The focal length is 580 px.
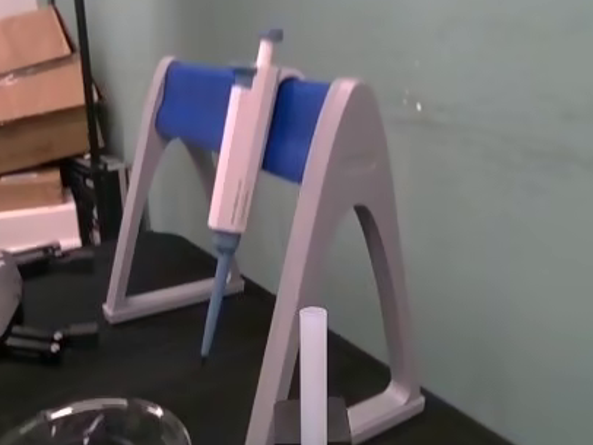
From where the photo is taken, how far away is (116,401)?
0.296 m

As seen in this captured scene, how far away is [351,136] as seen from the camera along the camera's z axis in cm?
35.7

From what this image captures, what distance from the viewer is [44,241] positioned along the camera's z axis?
5.358 feet

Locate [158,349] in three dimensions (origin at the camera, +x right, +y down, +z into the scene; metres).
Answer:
(-0.136, 0.124, 0.562)

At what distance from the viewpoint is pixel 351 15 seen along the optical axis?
85.1 centimetres

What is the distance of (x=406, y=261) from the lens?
869 millimetres

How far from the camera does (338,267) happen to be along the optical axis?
996 mm

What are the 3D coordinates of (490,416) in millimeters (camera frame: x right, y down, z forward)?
(266, 268, 806)

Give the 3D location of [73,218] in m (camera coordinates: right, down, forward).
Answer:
(-0.651, -0.013, 1.656)

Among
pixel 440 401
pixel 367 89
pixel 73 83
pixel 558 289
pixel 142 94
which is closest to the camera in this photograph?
pixel 367 89

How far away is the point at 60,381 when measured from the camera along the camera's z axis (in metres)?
0.510

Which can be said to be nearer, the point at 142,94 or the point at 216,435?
the point at 216,435

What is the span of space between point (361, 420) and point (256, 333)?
0.589ft

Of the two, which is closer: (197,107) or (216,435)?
(216,435)

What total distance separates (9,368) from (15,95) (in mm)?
1299

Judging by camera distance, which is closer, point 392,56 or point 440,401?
point 440,401

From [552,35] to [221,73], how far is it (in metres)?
0.374

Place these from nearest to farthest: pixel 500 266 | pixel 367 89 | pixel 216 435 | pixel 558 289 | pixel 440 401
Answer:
1. pixel 367 89
2. pixel 216 435
3. pixel 440 401
4. pixel 558 289
5. pixel 500 266

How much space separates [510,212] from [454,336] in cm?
21.2

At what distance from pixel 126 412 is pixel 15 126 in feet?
5.171

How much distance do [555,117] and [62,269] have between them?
1.736 feet

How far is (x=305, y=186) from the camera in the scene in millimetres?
365

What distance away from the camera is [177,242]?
829mm
